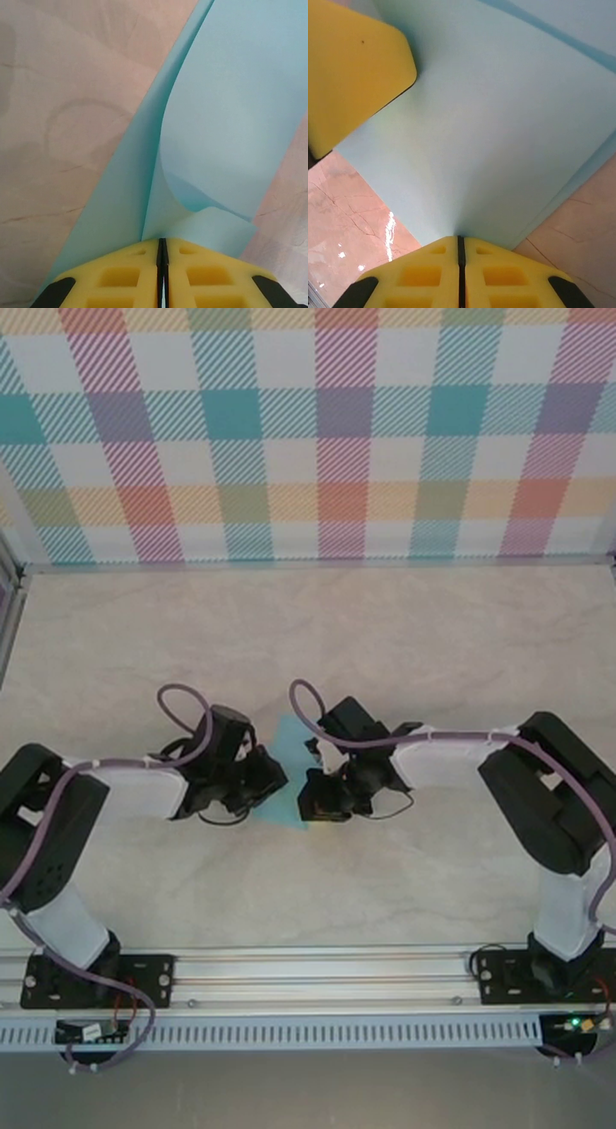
The sideways and vertical offset from the gripper's axis to the light-blue sheet @ column 246, row 109 is 0.037 m to the right and 0.042 m up.
Projected onto the approach axis, the distance from the fingertips to the light-blue sheet @ column 246, row 109 comes to 0.038 m.
